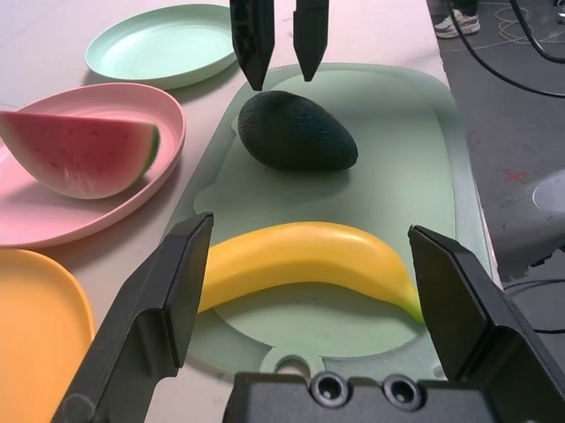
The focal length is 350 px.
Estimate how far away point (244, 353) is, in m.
0.196
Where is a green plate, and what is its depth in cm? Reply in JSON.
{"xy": [177, 46], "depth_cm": 43.7}
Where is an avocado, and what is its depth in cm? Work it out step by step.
Location: (289, 132)
Edge pixels: (238, 130), (347, 130)
Size in the image = 347 − 238 = 109 px
Real size ≈ 8.3 cm
Depth = focal length × real size / size in the image = 350 × 8.3 / 109 = 26.7 cm
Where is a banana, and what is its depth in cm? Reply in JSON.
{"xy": [344, 256], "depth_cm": 19.6}
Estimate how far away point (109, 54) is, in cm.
42.8
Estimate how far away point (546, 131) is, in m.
1.352
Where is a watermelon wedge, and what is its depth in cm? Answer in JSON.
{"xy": [85, 158], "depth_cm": 24.5}
